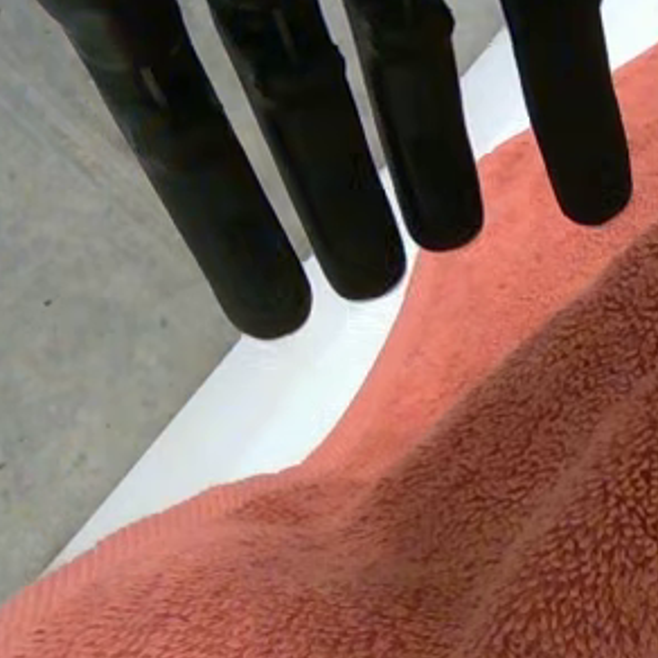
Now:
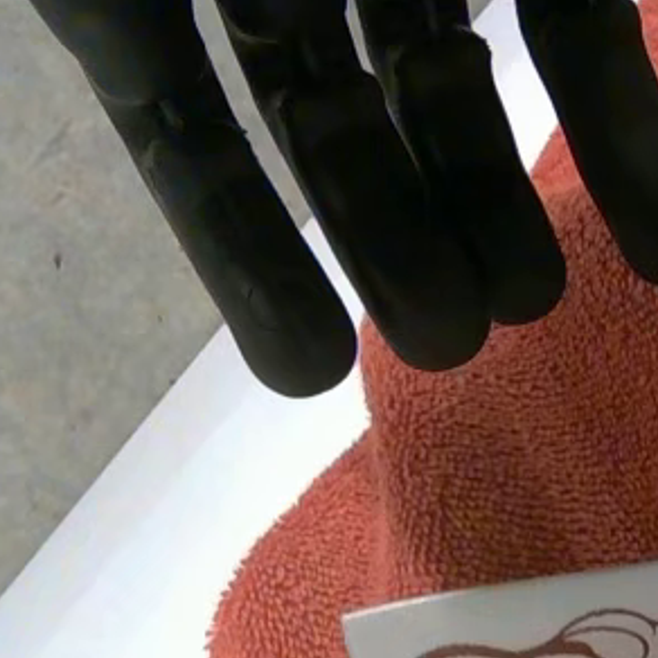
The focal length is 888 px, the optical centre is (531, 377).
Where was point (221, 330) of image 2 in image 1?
[53, 568]
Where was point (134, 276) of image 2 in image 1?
out of view
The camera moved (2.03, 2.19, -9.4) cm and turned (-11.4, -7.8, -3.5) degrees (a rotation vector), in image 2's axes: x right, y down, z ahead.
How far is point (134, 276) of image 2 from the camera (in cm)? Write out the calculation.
Same point in image 1: out of view, so can't triangulate
Estimated depth ~ 55.5 cm
